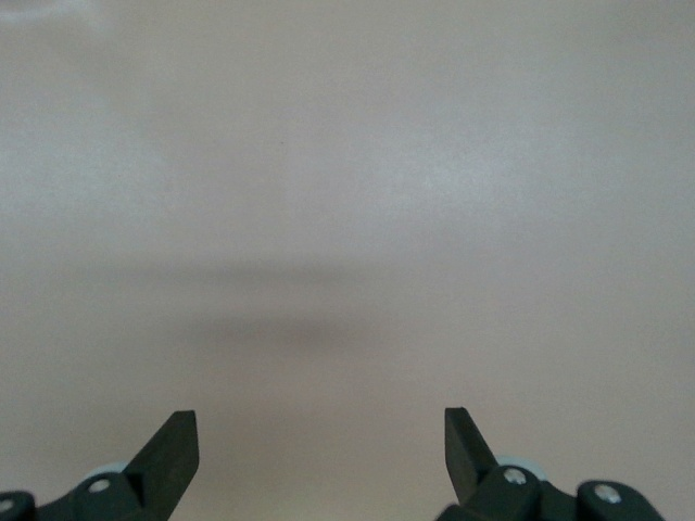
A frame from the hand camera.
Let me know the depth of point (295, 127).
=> It's 58.8 cm away.
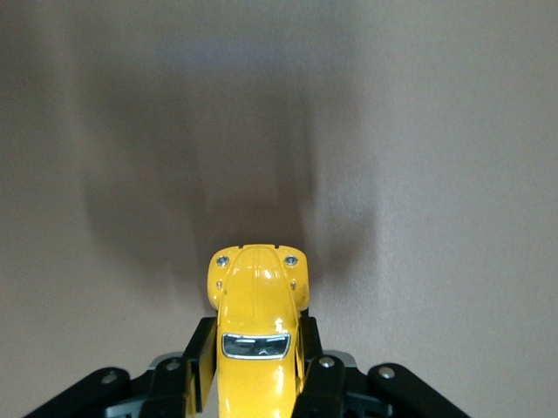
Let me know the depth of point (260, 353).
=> It's 14.0 cm away.
